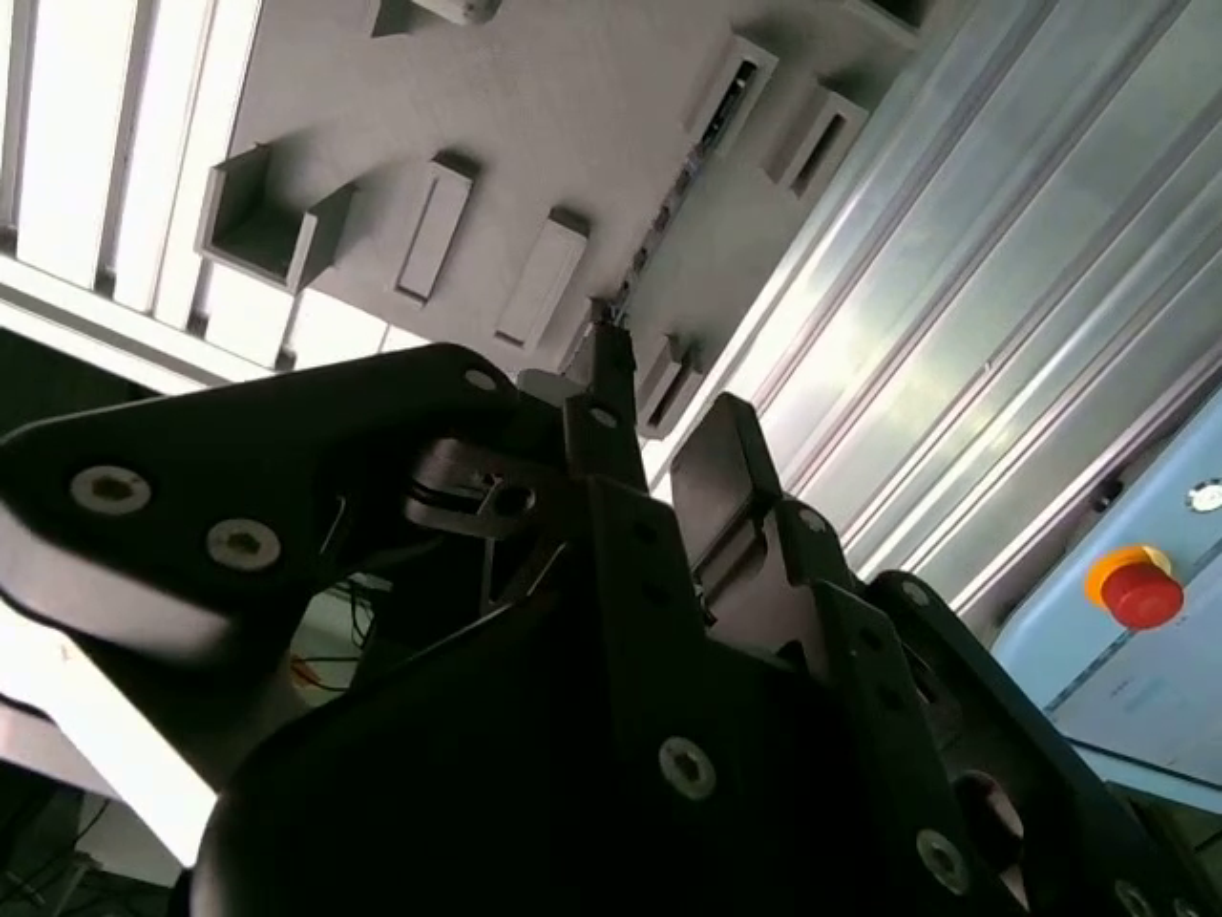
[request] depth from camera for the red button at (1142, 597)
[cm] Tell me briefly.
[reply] 32.2 centimetres.
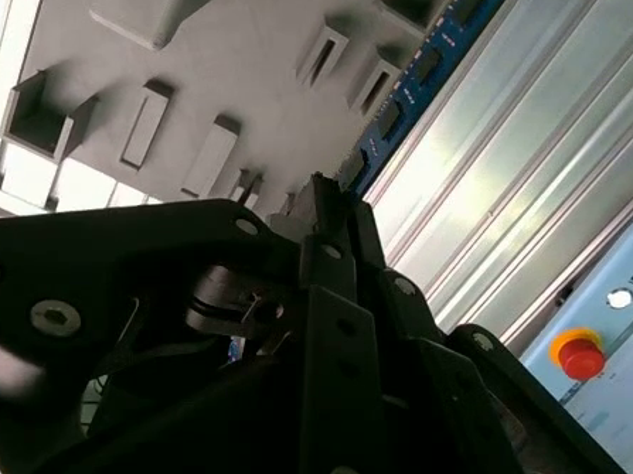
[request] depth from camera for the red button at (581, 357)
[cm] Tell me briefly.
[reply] 38.9 centimetres.
